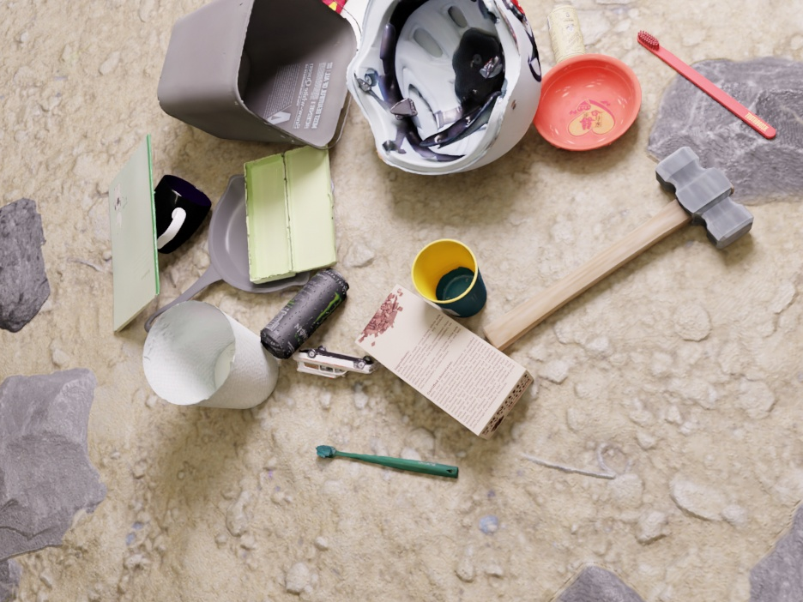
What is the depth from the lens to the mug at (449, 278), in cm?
96.7
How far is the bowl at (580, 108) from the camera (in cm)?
99.3
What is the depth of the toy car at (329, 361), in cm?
105.2
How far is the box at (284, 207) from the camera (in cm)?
110.8
